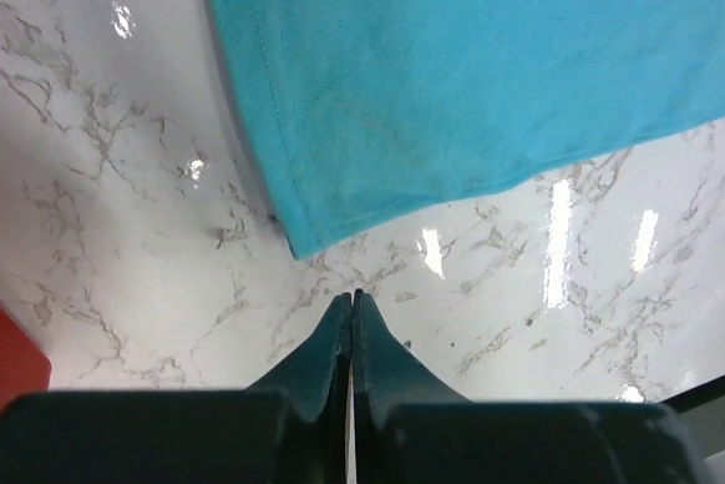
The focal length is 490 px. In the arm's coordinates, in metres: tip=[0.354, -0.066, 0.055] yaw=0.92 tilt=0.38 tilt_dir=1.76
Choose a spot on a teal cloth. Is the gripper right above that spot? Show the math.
Teal cloth: at (411, 74)
Spot straight below the gripper: (322, 230)
Gap right in the picture: about 0.032 m
Gap up in the picture: about 0.056 m
Picture right, in the arm's axes = (cos(yaw), sin(yaw)) = (cos(0.92), sin(0.92)) = (0.606, 0.796)
Picture up, in the arm's axes = (-sin(yaw), cos(yaw)) = (-0.796, 0.606)
Move = gap right * picture right + gap up * picture up = 0.032 * (0.606, 0.796) + 0.056 * (-0.796, 0.606) = (-0.025, 0.059) m
Goal = tip + move = (0.354, -0.066) + (-0.025, 0.059) = (0.329, -0.007) m
Length of the move = sqrt((-0.025)^2 + 0.059^2) = 0.064 m
Lined up (within 0.02 m)? 0.064 >= 0.02, so no
